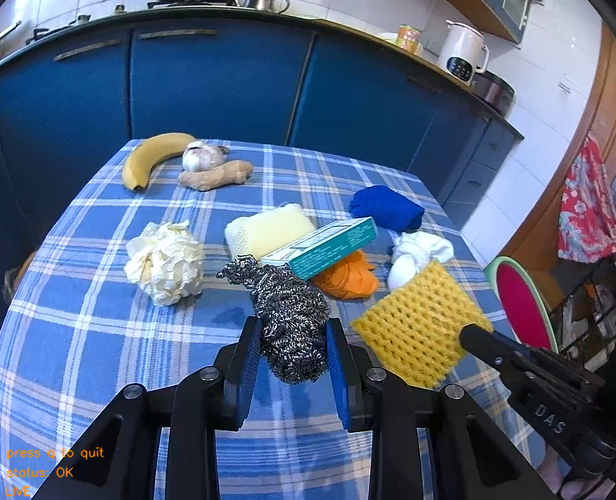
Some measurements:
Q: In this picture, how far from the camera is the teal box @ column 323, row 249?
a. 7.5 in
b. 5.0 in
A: a. 7.5 in
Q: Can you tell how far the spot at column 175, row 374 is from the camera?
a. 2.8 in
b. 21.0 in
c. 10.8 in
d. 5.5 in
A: d. 5.5 in
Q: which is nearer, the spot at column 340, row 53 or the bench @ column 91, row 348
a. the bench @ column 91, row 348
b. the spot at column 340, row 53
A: a. the bench @ column 91, row 348
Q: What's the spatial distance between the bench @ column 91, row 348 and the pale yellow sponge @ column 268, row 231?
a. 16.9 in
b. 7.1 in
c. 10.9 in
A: b. 7.1 in
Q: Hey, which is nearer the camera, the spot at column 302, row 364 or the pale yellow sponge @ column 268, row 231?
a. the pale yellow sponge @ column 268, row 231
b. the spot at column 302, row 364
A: b. the spot at column 302, row 364
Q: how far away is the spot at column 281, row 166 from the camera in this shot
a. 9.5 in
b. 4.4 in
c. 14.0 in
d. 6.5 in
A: c. 14.0 in
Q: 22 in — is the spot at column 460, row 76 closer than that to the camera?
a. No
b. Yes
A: a. No
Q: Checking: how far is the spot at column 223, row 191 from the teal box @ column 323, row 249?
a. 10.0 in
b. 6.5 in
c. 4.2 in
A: b. 6.5 in
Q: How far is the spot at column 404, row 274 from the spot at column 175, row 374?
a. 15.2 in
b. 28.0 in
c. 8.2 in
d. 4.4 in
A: c. 8.2 in
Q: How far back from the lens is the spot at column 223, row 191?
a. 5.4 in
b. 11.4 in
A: b. 11.4 in
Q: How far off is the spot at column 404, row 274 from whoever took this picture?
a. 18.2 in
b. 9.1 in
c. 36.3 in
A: b. 9.1 in
